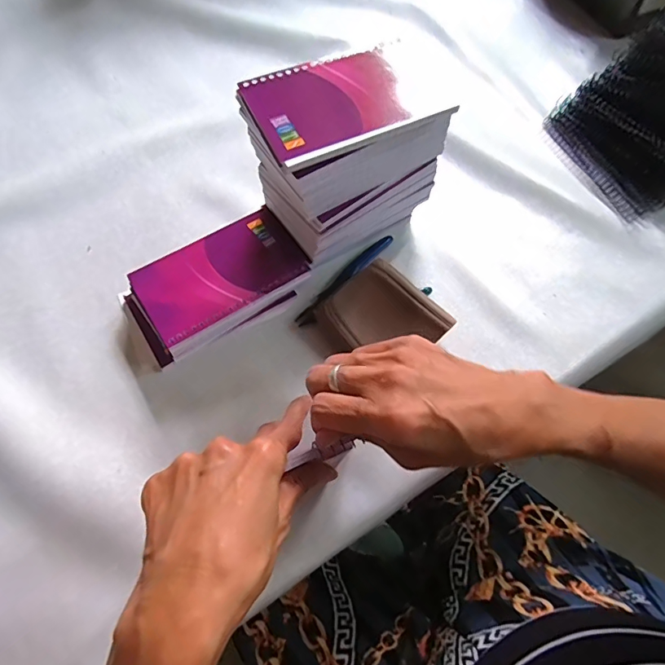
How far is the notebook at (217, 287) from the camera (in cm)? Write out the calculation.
Edges: (137, 326), (295, 241)
Physical span ≈ 15.0 cm
Span in the image = √((295 - 137)² + (326 - 241)²) = 179 px
Focal length ≈ 450 px
Depth = focal length · physical span / span in the image = 450 · 15.0 / 179 = 37.7 cm
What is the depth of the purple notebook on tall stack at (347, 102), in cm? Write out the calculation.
Edges: (286, 169), (458, 105)
Physical span ≈ 12.7 cm
Span in the image = √((458 - 286)² + (169 - 105)²) = 184 px
Depth = focal length · physical span / span in the image = 450 · 12.7 / 184 = 31.1 cm
